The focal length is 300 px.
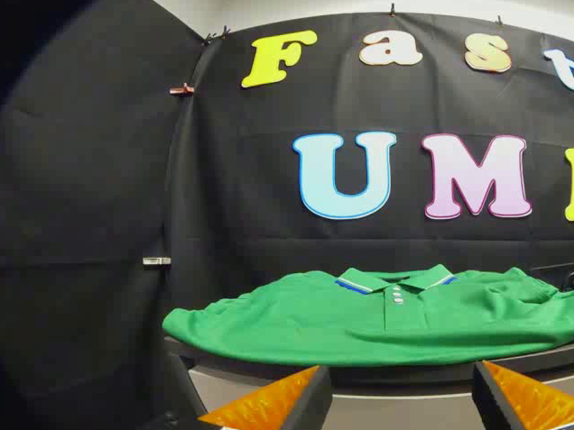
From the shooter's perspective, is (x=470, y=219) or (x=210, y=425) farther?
(x=470, y=219)

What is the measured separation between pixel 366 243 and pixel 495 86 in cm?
81.9

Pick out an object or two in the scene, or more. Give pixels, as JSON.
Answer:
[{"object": "grey table", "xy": [395, 371]}, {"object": "green polo shirt", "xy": [395, 321]}]

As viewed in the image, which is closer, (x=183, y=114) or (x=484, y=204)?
(x=484, y=204)

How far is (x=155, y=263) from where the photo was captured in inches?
36.23

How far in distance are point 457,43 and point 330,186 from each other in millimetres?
849

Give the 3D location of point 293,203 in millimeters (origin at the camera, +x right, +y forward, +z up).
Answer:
(20, 938, 42)

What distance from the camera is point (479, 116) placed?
2.617ft

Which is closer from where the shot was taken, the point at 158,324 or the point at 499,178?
the point at 499,178

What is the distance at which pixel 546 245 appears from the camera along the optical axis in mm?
665

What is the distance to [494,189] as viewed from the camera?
0.754 meters

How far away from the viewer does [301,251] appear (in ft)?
3.000

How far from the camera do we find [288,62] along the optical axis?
1027mm

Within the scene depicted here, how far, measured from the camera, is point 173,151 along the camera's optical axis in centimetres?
102.8

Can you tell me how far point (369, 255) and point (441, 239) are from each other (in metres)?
0.229

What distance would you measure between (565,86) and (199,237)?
1.556m

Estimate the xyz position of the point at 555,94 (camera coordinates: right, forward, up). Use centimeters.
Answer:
(94.5, 70.2, 61.0)

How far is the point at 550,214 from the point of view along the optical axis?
0.673 metres
